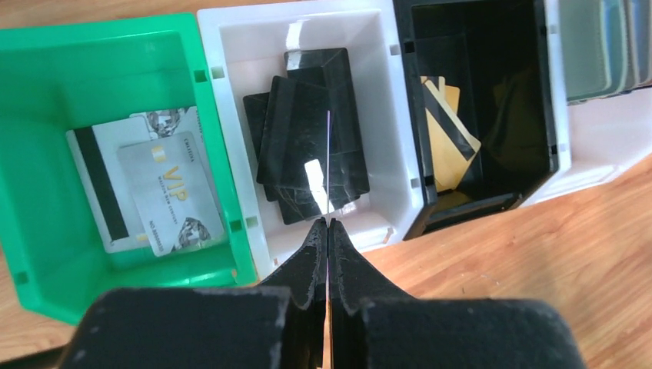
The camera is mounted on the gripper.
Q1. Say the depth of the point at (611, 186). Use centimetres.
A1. Around 37.8 centimetres.

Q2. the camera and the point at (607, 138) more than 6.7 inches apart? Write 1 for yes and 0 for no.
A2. 1

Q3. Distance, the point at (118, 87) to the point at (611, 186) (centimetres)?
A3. Roughly 49.8 centimetres.

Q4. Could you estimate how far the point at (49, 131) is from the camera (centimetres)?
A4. Approximately 21.7 centimetres.

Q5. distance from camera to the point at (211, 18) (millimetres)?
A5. It's 184 millimetres away.

